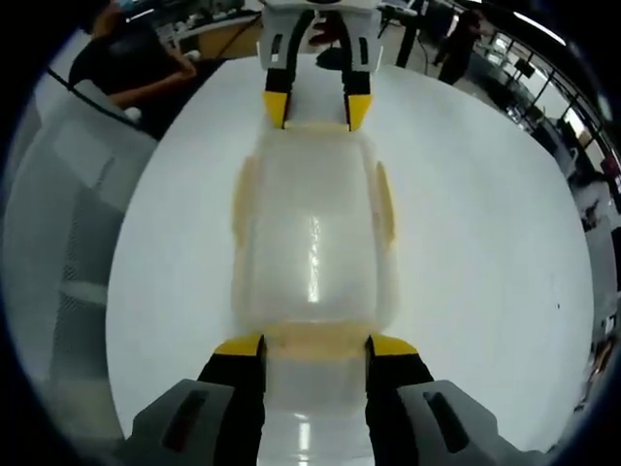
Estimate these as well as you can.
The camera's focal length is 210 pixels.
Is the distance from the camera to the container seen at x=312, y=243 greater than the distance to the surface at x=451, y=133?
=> No
